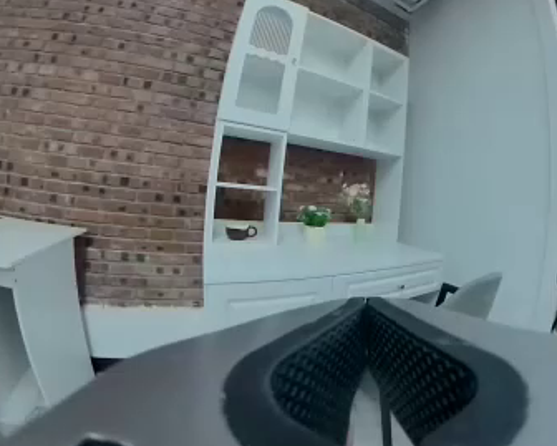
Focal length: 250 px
the surface at (343, 317) range from camera: 97 mm
the surface at (280, 113) z distance from camera: 1026 mm
the surface at (496, 156) z distance from camera: 907 mm
far object the surface at (406, 203) vs the surface at (204, 304): the surface at (406, 203)
camera-to-surface at (518, 322) distance: 836 mm
range to the surface at (194, 236): 1332 mm
est. distance the surface at (194, 236) to the surface at (518, 322): 1670 mm
